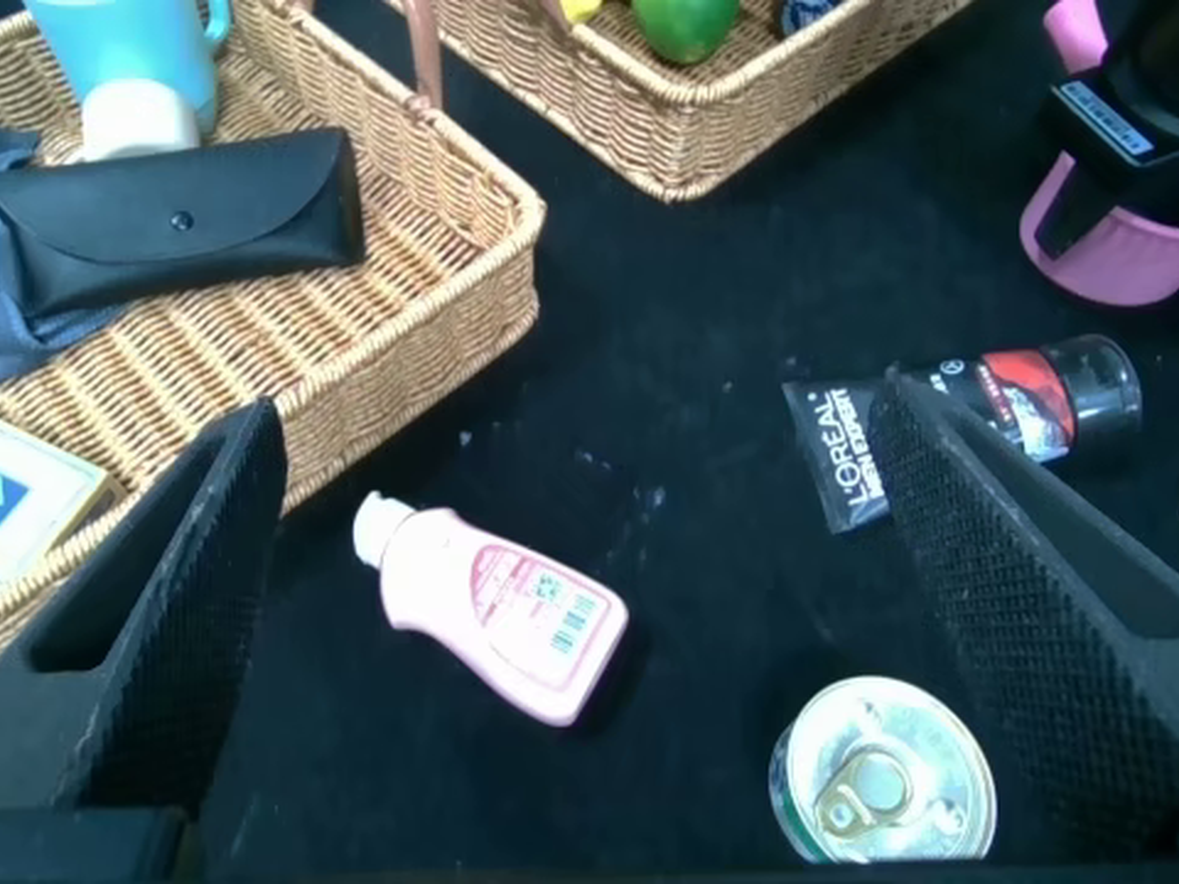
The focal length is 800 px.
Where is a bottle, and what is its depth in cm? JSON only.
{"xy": [519, 615], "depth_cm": 29.2}
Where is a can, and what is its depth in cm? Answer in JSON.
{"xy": [880, 774], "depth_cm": 26.0}
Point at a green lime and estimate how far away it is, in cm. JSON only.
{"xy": [679, 40], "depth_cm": 45.8}
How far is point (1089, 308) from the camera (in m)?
0.40
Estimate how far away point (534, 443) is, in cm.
36.3
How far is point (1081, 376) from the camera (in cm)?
32.1
